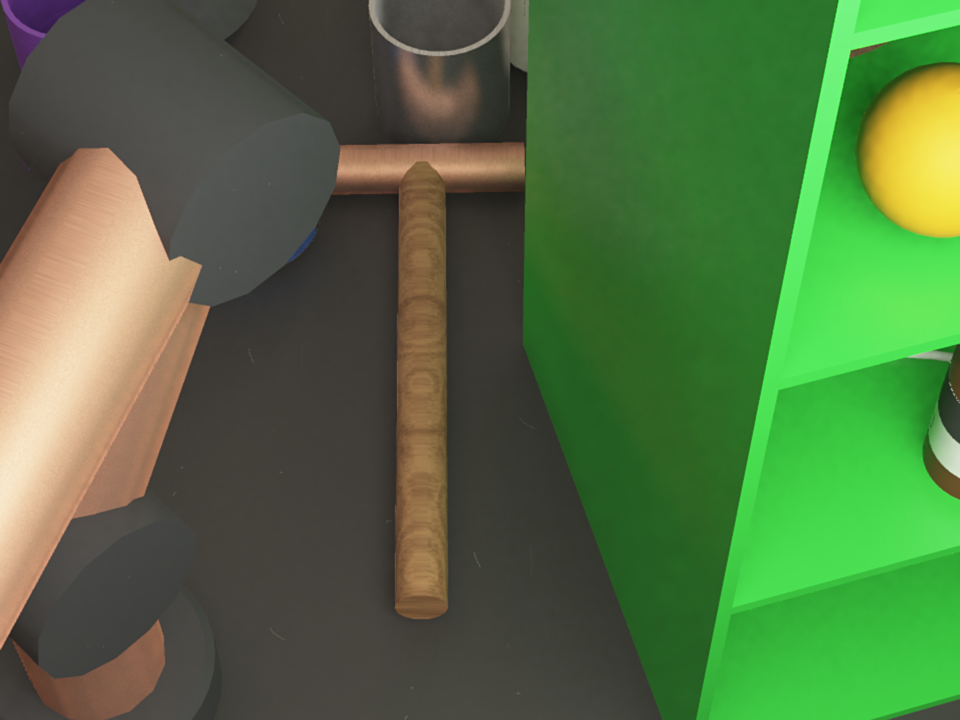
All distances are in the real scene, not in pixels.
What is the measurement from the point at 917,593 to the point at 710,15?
435mm

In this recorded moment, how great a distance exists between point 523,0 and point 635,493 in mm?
344

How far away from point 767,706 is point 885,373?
0.593ft

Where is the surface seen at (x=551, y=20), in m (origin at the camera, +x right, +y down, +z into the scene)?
(0.028, -0.135, 0.802)

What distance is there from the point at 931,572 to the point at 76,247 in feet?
1.567

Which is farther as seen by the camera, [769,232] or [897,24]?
[769,232]

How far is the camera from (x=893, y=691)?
925mm

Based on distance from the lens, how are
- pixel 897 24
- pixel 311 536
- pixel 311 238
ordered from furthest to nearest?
pixel 311 238 → pixel 311 536 → pixel 897 24

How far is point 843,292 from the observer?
2.164 ft

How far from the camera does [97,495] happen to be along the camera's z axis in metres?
0.764

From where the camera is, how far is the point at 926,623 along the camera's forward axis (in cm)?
94.4

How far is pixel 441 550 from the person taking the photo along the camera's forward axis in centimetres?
95.1

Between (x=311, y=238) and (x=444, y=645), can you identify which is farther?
(x=311, y=238)

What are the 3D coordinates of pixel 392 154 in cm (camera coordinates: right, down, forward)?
(-4.7, -11.0, 107.8)

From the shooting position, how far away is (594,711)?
36.50 inches

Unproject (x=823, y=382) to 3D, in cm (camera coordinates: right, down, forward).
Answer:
(14.1, 0.9, 83.0)

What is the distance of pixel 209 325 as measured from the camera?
1049mm

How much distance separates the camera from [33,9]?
107.6 cm

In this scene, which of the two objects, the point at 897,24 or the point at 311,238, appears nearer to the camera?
the point at 897,24

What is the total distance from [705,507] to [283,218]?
19.0 centimetres

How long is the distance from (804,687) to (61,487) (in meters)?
0.413

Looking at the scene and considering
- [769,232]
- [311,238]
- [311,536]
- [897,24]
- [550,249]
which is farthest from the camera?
[311,238]

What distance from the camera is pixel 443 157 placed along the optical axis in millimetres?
1077
